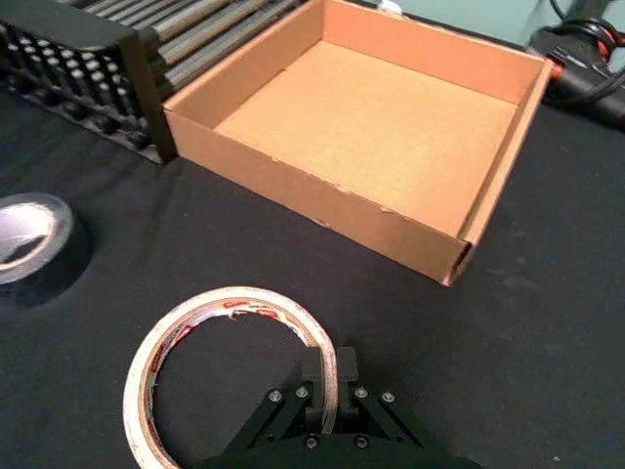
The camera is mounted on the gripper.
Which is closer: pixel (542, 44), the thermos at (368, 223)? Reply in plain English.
I don't see any thermos in this image.
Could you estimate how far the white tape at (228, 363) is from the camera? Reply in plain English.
The distance between the lens and the white tape at (228, 363) is 183 millimeters.
